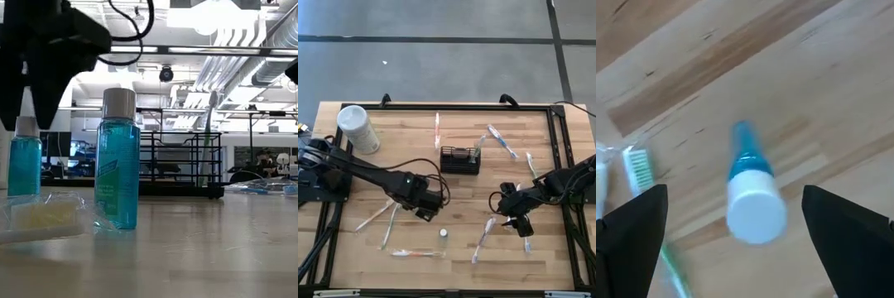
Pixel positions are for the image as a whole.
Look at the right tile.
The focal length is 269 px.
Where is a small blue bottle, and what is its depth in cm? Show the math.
Position in the image: (751, 186)
Endpoints: (727, 182), (775, 182)
Size in pixels = 775 − 727 = 48 px
Physical size ≈ 2.0 cm
Distance = focal length × physical size ÷ size in pixels = 269 × 2.0 ÷ 48 = 11.2 cm
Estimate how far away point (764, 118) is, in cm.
17.9
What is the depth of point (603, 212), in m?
0.208
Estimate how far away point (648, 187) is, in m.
0.193
